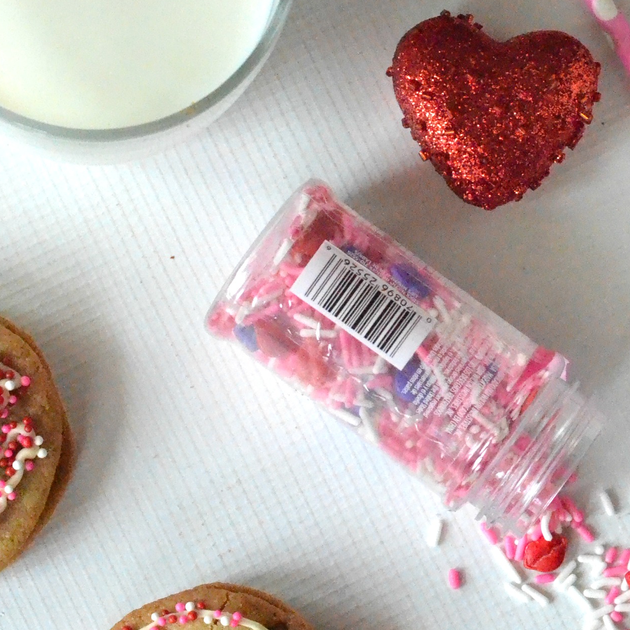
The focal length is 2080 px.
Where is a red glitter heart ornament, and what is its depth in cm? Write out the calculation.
Location: (491, 104)
Edge pixels: (386, 71), (585, 129)
Apparent span = √((585 - 386)² + (129 - 71)²) = 207 px
Physical span ≈ 4.6 cm
Depth = focal length × physical span / apparent span = 2080 × 4.6 / 207 = 46.2 cm
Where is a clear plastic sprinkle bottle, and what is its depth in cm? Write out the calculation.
Location: (407, 359)
Edge pixels: (253, 246), (570, 479)
Apparent span = √((570 - 253)² + (479 - 246)²) = 393 px
Physical span ≈ 8.8 cm
Depth = focal length × physical span / apparent span = 2080 × 8.8 / 393 = 46.6 cm
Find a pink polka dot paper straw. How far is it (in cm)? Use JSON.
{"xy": [627, 49], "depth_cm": 48.6}
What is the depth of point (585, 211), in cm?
49.0
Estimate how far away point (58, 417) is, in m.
0.482
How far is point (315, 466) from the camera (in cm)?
48.8
